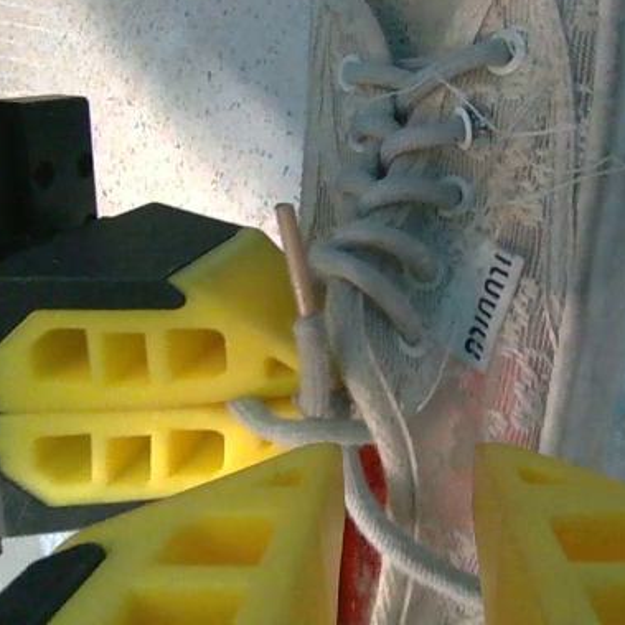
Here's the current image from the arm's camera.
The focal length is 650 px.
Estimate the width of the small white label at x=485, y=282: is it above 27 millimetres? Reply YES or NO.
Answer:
NO
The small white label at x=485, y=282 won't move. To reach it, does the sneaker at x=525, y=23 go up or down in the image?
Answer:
down
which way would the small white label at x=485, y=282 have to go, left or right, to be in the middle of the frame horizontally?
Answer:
left
